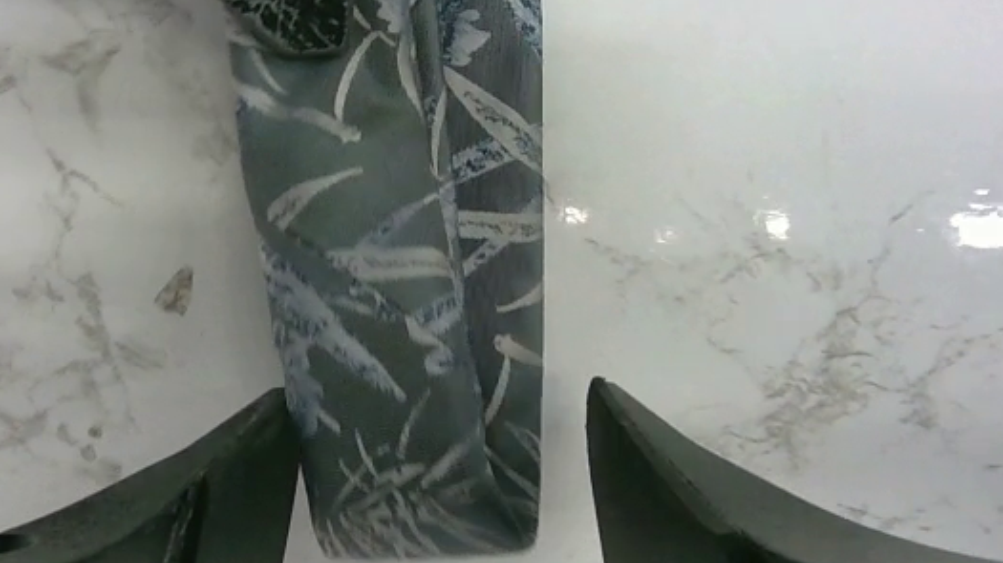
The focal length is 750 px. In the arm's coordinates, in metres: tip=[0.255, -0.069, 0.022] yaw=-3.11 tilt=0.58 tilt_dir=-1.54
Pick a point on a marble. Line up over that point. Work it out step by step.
Marble: pixel (797, 37)
Where the gripper would land: (442, 401)
Error right in the picture ≈ 0.070 m
Error up in the picture ≈ 0.070 m
Picture right, in the arm's axes = (cos(yaw), sin(yaw)) = (cos(-3.11), sin(-3.11)) = (-1.000, -0.032)
Picture up, in the arm's axes = (-sin(yaw), cos(yaw)) = (0.032, -1.000)
Move = error right · picture right + error up · picture up = 0.070 · (-1.000, -0.032) + 0.070 · (0.032, -1.000) = (-0.068, -0.072) m
Target = tip + move = (0.255, -0.069) + (-0.068, -0.072) = (0.187, -0.141) m
Length of the move = √((-0.068)² + (-0.072)²) = 0.099 m
Lined up before the move (within 0.02 m)? 0.099 ≥ 0.02, so no
